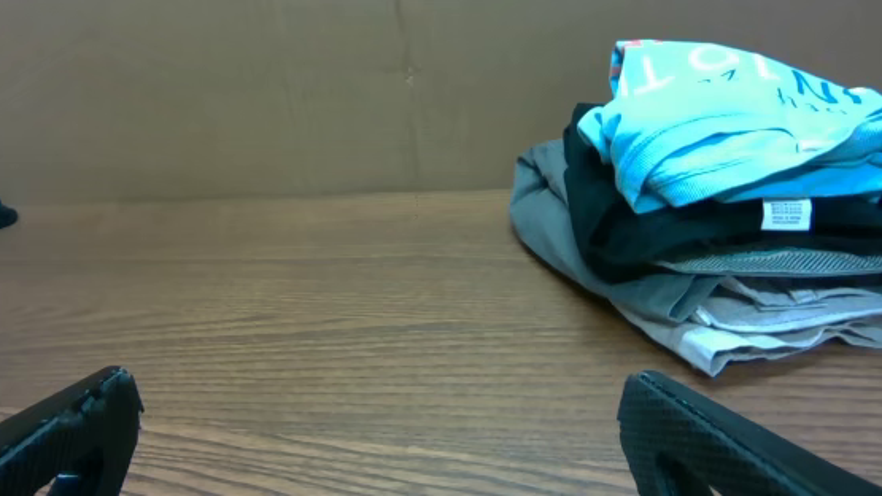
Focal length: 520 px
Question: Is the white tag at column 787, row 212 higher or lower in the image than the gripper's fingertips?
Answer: higher

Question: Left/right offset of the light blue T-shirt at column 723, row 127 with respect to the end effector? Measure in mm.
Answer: 215 mm right

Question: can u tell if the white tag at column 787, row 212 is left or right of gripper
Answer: right

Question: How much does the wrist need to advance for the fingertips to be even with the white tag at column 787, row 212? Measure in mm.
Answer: around 200 mm

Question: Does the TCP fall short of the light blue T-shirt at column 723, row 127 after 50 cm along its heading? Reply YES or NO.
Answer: NO

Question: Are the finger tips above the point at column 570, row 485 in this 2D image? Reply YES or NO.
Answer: YES

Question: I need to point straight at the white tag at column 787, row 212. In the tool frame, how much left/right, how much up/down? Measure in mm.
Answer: 238 mm right, 55 mm down

